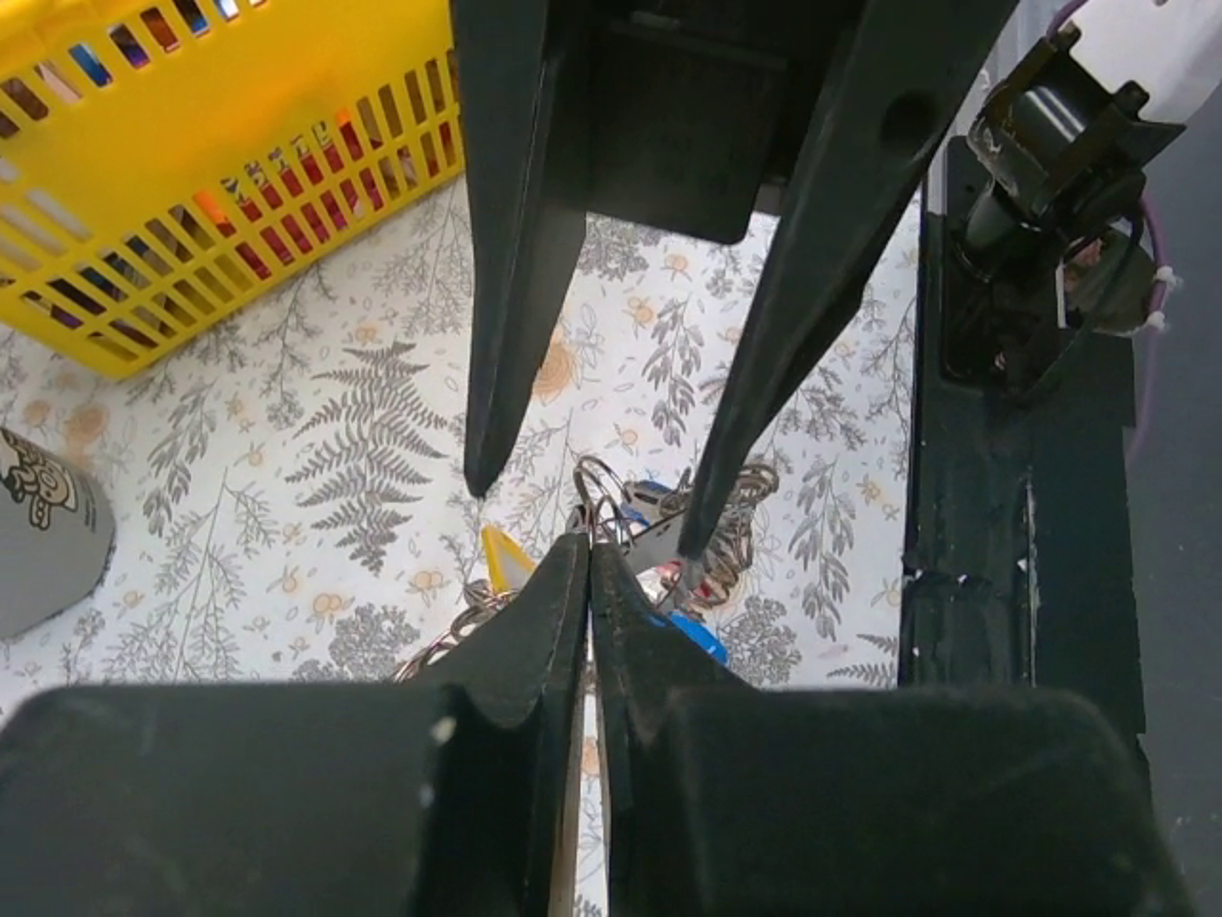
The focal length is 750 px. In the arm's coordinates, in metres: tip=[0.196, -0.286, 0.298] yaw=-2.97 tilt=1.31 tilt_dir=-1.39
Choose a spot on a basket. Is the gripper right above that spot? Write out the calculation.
Basket: pixel (197, 144)
Spot straight below the gripper: (620, 716)
Error right in the picture ≈ -0.215 m
Error up in the picture ≈ 0.270 m
Picture right, in the arm's axes = (cos(yaw), sin(yaw)) = (cos(-2.97), sin(-2.97)) = (-0.985, -0.171)
Picture up, in the arm's axes = (-sin(yaw), cos(yaw)) = (0.171, -0.985)
Move = error right × picture right + error up × picture up = -0.215 × (-0.985, -0.171) + 0.270 × (0.171, -0.985) = (0.258, -0.229) m
Target = tip + move = (0.196, -0.286) + (0.258, -0.229) = (0.454, -0.515) m
Length of the move = √(0.258² + (-0.229)²) = 0.345 m
Lined up (within 0.02 m)? 0.345 ≥ 0.02, so no
